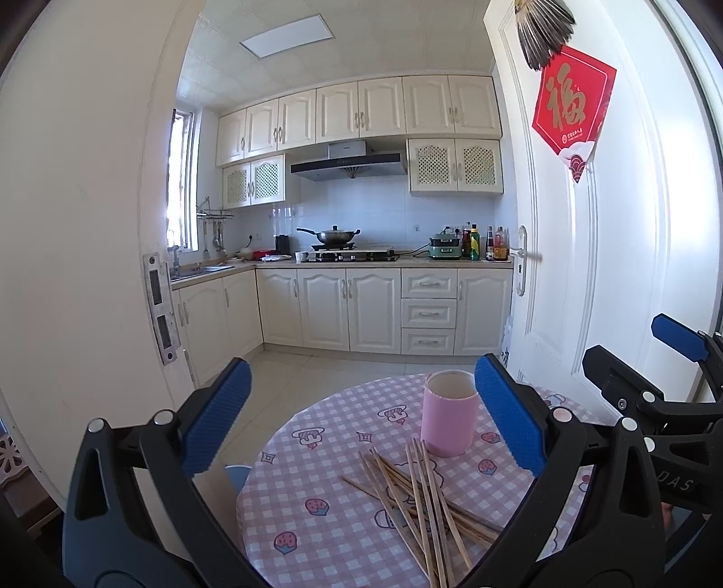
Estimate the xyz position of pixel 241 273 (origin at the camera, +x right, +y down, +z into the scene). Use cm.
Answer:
(-94.7, -4.1, 201.1)

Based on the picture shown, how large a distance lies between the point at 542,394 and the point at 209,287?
1.856m

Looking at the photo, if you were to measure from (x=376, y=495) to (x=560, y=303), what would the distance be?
0.685 metres

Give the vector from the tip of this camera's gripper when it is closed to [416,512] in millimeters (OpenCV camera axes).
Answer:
(60, 232, 100)

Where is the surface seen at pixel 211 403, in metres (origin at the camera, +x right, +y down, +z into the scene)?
(-0.052, 0.042, 0.077)

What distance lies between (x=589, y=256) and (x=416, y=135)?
5.782ft

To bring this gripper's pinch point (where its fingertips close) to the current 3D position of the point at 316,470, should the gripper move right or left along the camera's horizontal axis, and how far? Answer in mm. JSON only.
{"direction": "left", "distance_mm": 63}

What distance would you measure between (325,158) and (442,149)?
1.017 m

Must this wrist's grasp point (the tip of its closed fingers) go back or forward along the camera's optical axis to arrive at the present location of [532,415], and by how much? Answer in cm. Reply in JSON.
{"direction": "back", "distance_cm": 6.3}

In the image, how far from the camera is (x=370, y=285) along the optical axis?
2011 mm

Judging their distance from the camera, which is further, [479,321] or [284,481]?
[479,321]

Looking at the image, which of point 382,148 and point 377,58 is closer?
point 377,58

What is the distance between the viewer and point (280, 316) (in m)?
2.229

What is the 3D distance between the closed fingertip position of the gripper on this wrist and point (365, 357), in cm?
206.9

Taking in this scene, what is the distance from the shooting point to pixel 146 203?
0.247 metres

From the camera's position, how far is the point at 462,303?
187.7 centimetres

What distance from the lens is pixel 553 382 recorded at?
62.8cm

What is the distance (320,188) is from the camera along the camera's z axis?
8.221ft

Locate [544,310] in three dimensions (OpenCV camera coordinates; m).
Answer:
(0.565, 0.099, 0.737)

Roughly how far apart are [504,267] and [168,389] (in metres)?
1.940

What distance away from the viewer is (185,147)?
1985 mm

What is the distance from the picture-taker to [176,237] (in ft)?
6.640

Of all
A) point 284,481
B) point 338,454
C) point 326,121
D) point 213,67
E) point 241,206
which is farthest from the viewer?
point 241,206

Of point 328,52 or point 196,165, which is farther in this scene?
point 196,165

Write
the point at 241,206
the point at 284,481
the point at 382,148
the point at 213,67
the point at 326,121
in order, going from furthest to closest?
the point at 241,206 > the point at 382,148 > the point at 326,121 > the point at 213,67 > the point at 284,481

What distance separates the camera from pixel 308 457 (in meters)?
0.336

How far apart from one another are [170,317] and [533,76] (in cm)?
108.2
